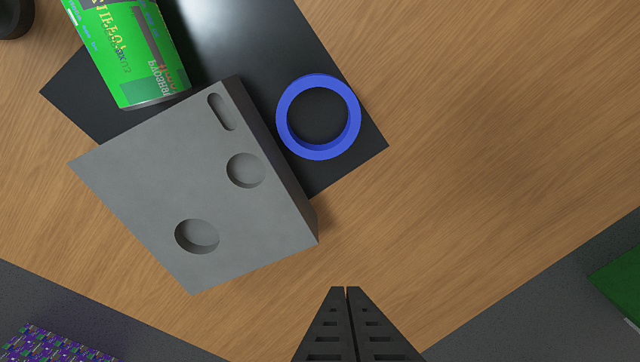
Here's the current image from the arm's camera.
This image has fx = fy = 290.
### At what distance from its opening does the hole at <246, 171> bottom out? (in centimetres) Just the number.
1.2

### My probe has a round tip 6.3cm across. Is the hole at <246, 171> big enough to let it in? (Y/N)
N

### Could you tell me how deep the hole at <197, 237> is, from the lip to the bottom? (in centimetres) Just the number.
1.7

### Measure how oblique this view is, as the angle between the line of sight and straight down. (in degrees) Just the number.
26

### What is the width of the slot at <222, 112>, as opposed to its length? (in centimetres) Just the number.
1.5

